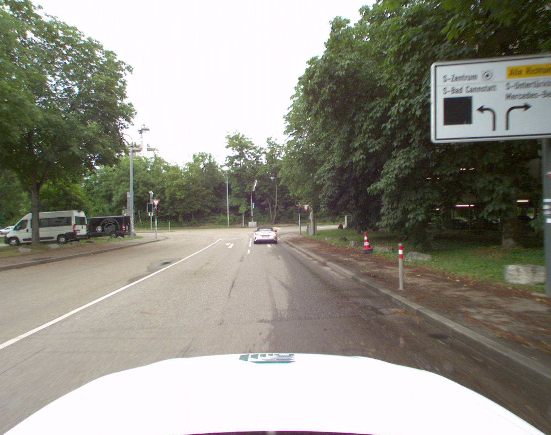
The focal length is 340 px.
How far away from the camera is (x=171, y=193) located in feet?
191

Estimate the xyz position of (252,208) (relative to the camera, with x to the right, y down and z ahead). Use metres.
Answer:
(-4.37, -1.57, 61.39)

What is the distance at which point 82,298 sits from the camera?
720 centimetres

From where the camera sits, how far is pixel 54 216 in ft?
79.5

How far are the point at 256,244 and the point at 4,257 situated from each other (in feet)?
49.8

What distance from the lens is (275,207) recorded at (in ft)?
202

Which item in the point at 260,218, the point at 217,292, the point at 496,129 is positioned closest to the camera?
the point at 496,129

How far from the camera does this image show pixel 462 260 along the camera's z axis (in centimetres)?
1028

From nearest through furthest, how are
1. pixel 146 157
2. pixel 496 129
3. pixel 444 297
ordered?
1. pixel 496 129
2. pixel 444 297
3. pixel 146 157

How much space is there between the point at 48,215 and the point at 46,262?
11648 mm

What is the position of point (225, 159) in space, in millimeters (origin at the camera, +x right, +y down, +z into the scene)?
(-9531, -10691, 63082)

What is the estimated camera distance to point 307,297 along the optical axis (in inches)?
281

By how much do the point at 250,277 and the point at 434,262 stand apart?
217 inches

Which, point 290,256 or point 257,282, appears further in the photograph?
point 290,256

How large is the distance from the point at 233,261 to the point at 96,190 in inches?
2324

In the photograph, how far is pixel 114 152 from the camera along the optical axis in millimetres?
19127

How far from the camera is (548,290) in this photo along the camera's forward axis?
603 cm

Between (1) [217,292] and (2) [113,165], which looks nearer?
(1) [217,292]

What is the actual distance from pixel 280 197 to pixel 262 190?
6774 millimetres

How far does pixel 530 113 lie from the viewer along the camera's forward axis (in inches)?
225

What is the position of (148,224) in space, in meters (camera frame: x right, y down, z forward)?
(-23.41, 1.24, 61.05)

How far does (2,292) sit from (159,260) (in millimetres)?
7926

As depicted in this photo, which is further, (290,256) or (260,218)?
(260,218)
